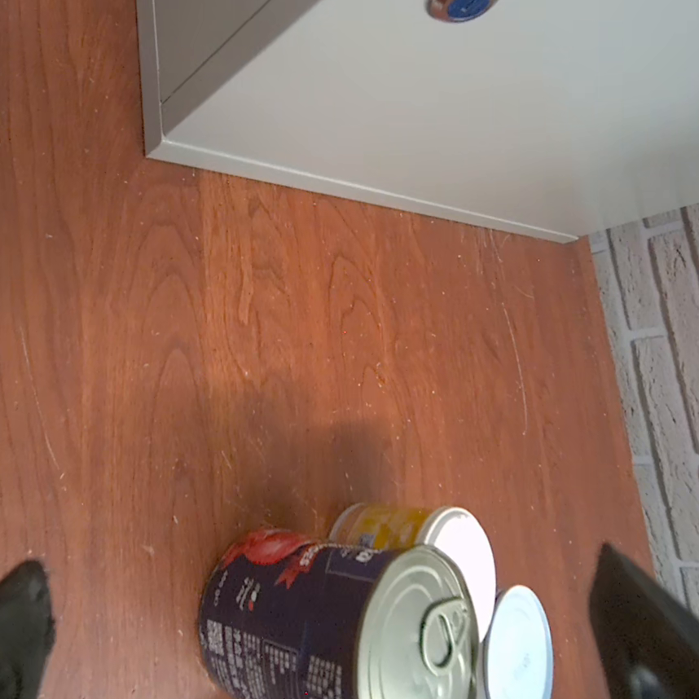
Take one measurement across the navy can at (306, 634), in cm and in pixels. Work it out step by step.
Actual span ≈ 12.5 cm
Edge pixels: (198, 622), (476, 655)
Span in the image = √((476 − 198)² + (655 − 622)²) = 280 px
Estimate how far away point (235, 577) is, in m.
0.26
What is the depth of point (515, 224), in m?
0.55
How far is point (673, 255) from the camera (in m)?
0.70
